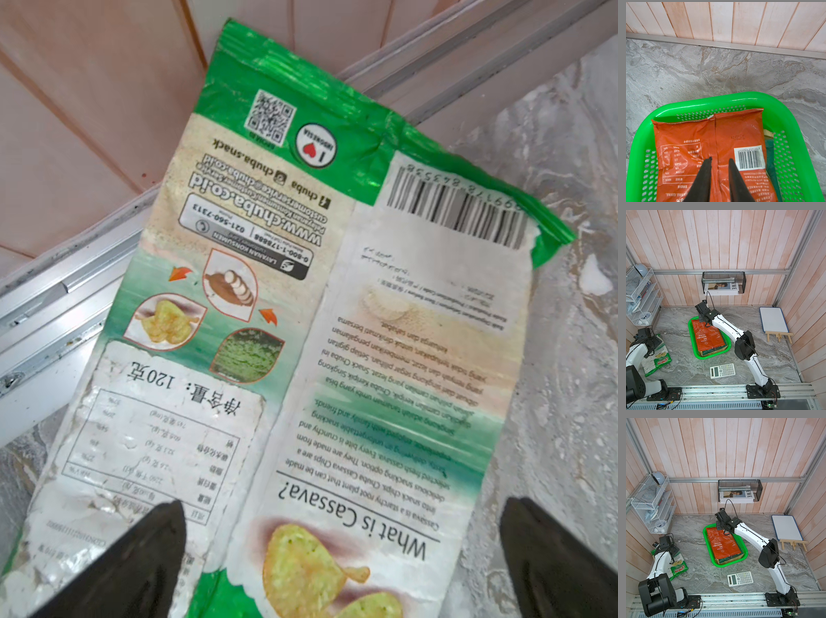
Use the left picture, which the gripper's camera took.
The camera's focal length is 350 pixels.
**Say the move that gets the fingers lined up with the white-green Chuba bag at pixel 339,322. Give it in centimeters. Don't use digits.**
Left zero centimetres / up one centimetre.

